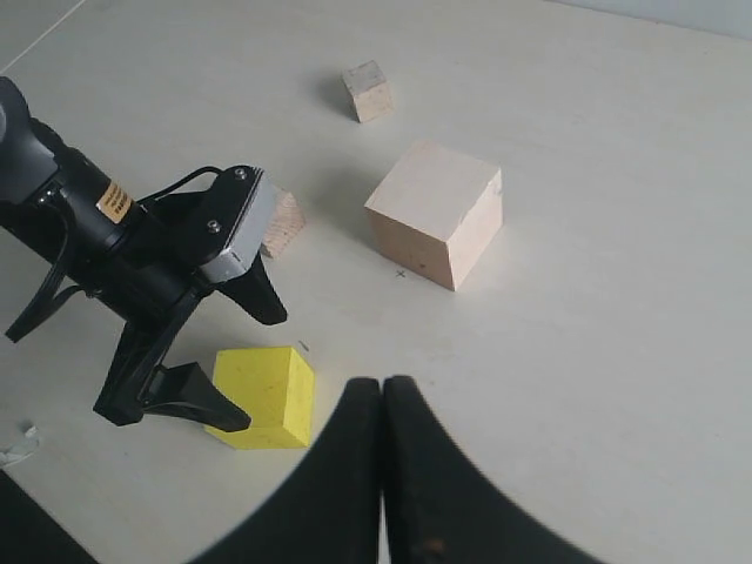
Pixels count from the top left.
Question: If the image is rotated 180 degrees, which side of the grained light-wood cube at (435,210) does the yellow cube at (267,382) end up on: right or left?
a) right
b) left
Answer: a

Question: Going sideways from the left border of the picture to the grained light-wood cube at (435,210), would the path cross the yellow cube at (267,382)'s horizontal position?
a) yes
b) no
Answer: a

Question: Which would leave more of the scene visible when the robot holds it up to its camera, the grained light-wood cube at (435,210) or the tiny pale wooden cube at (367,85)?
a) the tiny pale wooden cube
b) the grained light-wood cube
Answer: a

